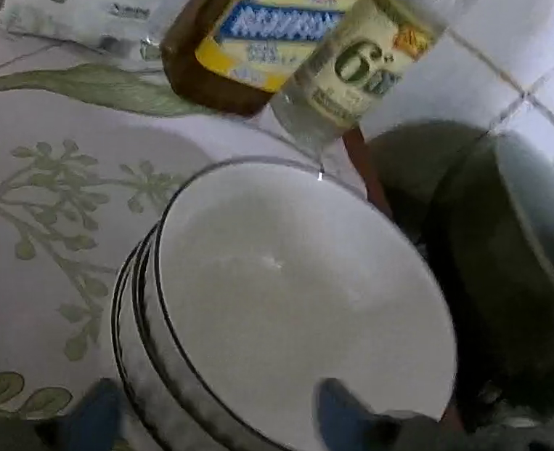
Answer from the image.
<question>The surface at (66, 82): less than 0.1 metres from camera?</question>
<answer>No</answer>
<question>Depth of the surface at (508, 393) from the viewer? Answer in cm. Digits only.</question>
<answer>41.6</answer>
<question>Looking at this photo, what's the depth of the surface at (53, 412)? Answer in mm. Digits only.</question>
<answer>197</answer>
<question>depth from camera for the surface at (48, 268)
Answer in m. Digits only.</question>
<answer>0.233</answer>
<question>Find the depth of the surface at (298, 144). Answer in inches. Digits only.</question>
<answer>16.6</answer>
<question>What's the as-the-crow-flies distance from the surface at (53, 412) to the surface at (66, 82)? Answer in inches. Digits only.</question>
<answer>7.8</answer>
